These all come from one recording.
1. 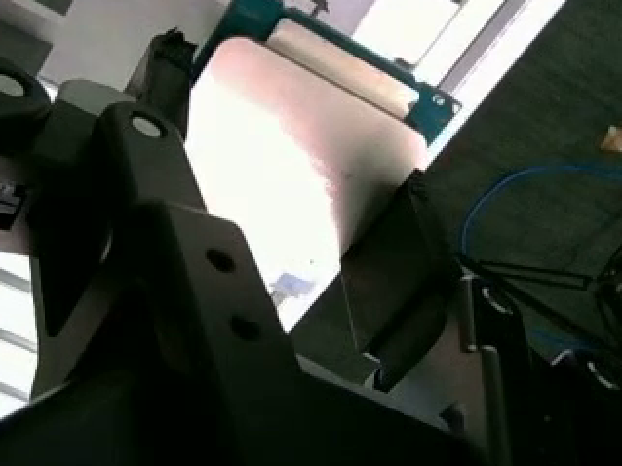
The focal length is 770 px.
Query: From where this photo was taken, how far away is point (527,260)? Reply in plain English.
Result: Somewhere near 148.9 centimetres.
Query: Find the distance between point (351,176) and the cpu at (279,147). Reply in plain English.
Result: Just about 1.6 centimetres.
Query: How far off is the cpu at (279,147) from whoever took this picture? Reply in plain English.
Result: That's 14.4 centimetres.
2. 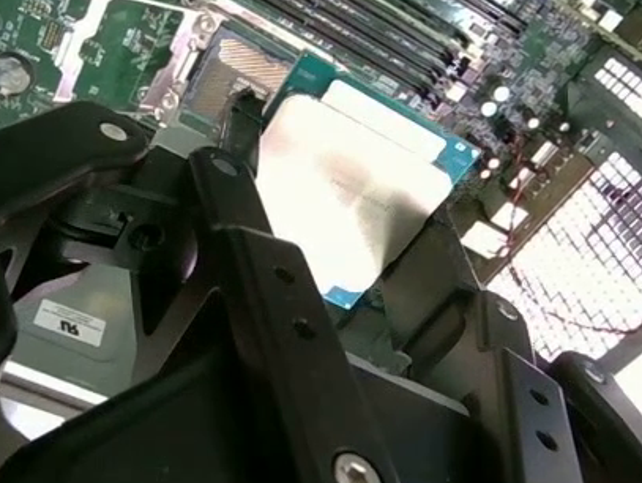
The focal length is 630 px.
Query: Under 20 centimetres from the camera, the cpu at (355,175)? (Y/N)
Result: Y.
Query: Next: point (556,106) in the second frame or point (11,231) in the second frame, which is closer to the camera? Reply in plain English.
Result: That would be point (11,231) in the second frame.
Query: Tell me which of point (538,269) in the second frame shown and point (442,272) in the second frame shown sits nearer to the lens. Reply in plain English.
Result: point (442,272) in the second frame shown
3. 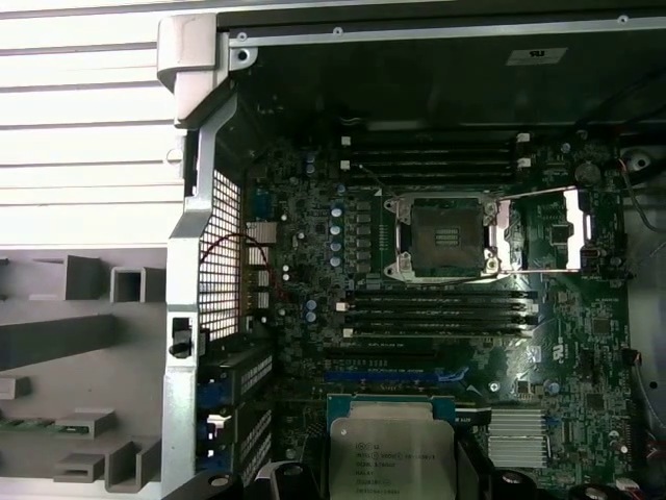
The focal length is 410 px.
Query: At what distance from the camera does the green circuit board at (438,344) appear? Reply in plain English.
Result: It's about 33.3 centimetres away.
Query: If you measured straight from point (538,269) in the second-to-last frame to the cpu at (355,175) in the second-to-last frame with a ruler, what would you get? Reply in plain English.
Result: approx 20.8 centimetres
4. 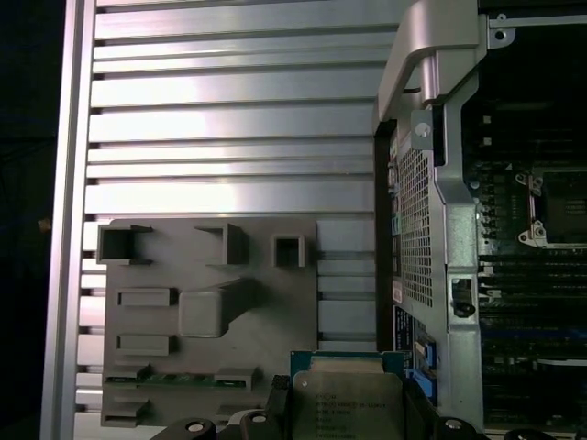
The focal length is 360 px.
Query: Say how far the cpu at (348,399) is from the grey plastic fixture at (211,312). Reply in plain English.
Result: I get 12.1 centimetres.
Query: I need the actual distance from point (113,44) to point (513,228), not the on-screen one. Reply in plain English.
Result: Around 46.0 centimetres.
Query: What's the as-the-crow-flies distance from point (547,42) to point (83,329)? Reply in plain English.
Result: About 46.4 centimetres apart.
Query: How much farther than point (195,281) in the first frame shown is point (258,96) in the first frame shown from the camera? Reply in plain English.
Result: Roughly 5.8 centimetres.
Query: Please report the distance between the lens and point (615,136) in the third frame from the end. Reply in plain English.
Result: Roughly 31.1 centimetres from the viewpoint.
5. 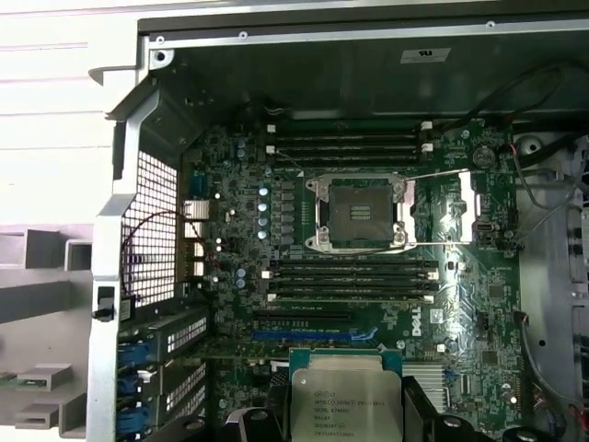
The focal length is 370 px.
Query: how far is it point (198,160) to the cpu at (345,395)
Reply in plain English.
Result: About 25.9 centimetres, straight-line.
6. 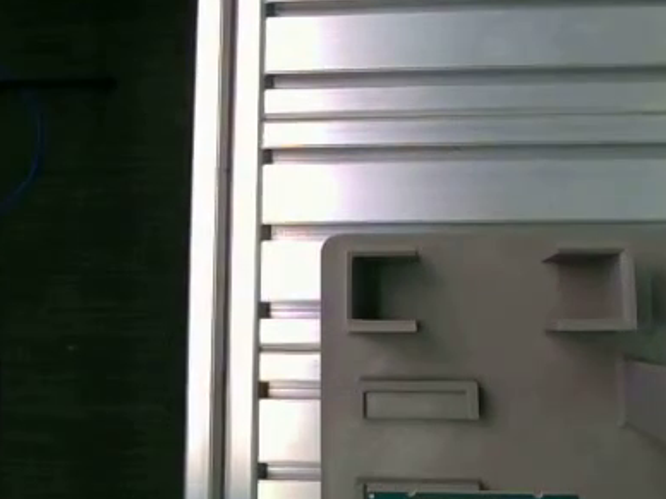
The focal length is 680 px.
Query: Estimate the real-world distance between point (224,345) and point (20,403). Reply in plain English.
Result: Around 103.1 centimetres.
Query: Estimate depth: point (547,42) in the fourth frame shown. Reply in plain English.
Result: The depth is 21.4 centimetres.
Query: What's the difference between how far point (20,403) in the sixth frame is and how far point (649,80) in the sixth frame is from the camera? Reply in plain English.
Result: Depth difference is 89.6 centimetres.
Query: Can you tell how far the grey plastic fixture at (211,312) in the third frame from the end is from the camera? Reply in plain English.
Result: Roughly 22.2 centimetres from the viewpoint.
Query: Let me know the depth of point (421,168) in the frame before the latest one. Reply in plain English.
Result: Roughly 33.8 centimetres.
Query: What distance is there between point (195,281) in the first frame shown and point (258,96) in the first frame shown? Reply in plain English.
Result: About 6.5 centimetres apart.
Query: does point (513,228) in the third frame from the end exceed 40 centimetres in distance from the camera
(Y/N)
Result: N.
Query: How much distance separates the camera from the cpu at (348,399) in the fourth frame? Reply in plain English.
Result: 12.3 centimetres or so.
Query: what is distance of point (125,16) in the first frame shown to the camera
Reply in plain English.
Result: Its depth is about 30.8 centimetres.
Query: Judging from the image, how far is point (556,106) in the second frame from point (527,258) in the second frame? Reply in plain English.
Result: It's about 8.1 centimetres.
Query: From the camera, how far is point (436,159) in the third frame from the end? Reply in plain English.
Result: It's roughly 21.0 centimetres from the lens.
